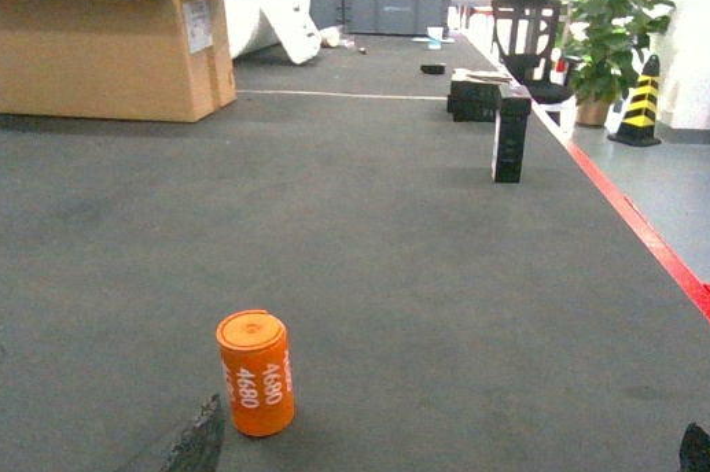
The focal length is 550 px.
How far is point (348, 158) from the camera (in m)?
0.980
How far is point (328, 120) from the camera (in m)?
1.227
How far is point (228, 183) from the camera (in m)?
0.859
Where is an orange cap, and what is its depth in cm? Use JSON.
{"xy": [256, 372], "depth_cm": 36.1}
